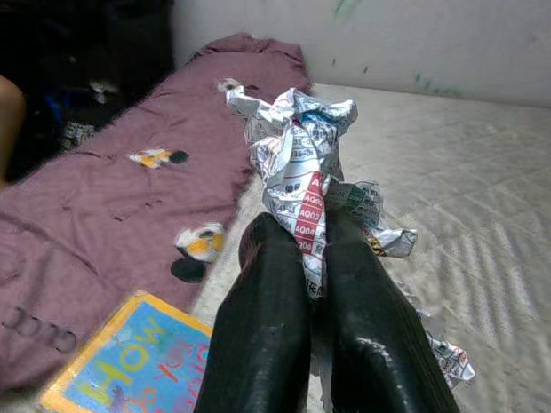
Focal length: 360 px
[INFO] est. distance the surface at (x=239, y=206) to the crumpled paper at (x=295, y=158): 0.642 metres
[INFO] est. distance the surface at (x=258, y=229) to the surface at (x=201, y=247): 0.536 metres
[INFO] est. distance the surface at (x=405, y=163) to the surface at (x=90, y=138): 0.805 metres
[INFO] est. distance the surface at (x=69, y=256) to the surface at (x=80, y=131): 0.907 metres
